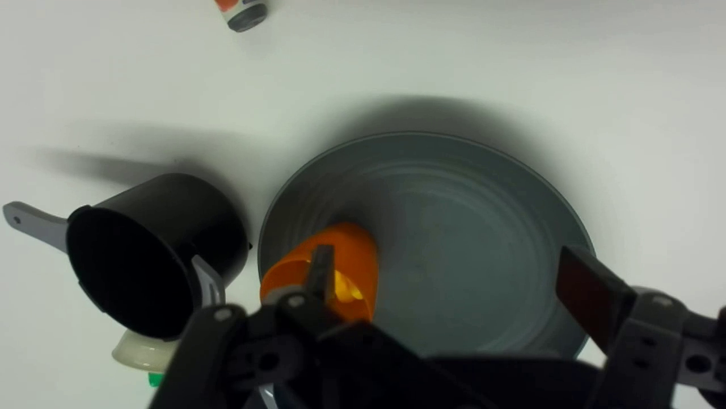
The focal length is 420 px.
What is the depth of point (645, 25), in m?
0.23
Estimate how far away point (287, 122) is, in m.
0.31
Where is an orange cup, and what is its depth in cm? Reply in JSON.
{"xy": [343, 236], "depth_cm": 29.8}
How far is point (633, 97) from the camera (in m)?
0.25
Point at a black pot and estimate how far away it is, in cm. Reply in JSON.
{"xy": [137, 282], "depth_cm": 33.7}
